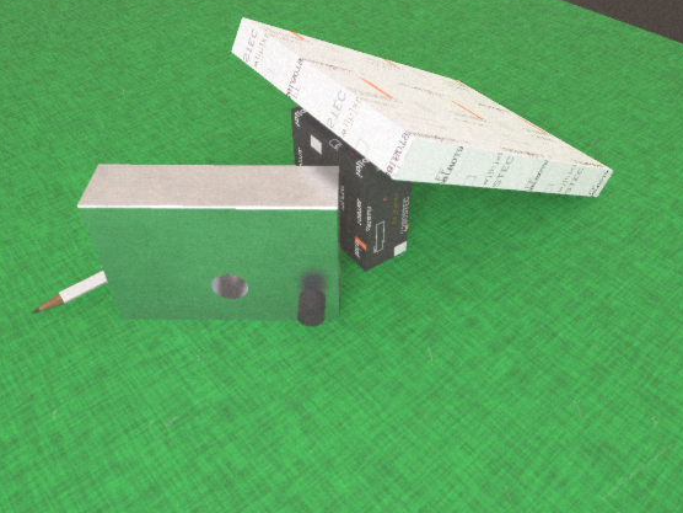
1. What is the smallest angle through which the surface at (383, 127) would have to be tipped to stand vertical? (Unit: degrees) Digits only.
29
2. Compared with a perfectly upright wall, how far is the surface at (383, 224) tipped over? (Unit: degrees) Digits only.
0
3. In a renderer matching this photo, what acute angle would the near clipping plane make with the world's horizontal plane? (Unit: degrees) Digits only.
45
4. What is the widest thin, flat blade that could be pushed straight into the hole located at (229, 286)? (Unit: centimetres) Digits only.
2
